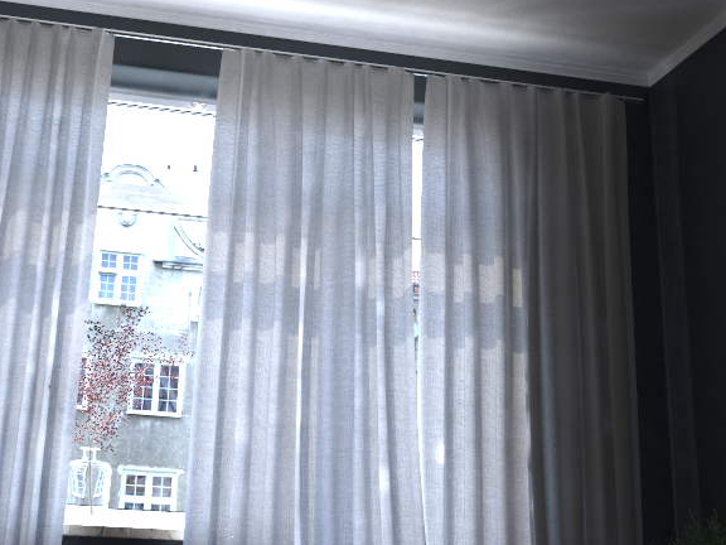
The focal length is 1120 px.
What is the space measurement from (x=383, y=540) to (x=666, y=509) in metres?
1.30

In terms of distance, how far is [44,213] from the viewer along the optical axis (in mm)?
4243

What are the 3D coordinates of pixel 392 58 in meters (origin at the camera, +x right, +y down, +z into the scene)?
(0.13, -0.96, 5.00)

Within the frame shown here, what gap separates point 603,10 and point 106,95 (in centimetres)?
210

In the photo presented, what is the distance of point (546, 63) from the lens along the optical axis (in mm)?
5179

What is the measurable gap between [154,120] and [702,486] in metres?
2.76

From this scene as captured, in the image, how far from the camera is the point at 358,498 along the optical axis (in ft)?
14.0

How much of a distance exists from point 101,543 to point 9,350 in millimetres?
799

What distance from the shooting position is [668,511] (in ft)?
15.8

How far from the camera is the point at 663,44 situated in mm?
5007

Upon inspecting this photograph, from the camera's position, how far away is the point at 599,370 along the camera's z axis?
15.2 ft

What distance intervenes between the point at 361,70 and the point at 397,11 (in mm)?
294

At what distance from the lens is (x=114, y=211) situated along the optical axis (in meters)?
4.72

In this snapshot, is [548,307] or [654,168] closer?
[548,307]

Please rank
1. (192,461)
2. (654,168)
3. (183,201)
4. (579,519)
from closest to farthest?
(192,461) < (579,519) < (183,201) < (654,168)

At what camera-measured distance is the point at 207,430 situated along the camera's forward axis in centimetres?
420

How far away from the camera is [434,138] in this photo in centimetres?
477

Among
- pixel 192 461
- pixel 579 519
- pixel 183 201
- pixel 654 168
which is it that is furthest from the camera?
pixel 654 168

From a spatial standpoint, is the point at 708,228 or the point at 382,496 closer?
the point at 382,496

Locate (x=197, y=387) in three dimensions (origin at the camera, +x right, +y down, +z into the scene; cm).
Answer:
(-63, 44, 425)

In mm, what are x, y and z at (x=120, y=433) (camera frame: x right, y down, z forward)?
(-981, 648, 4509)

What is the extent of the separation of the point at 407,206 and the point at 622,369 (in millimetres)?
1102

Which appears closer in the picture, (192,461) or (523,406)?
(192,461)
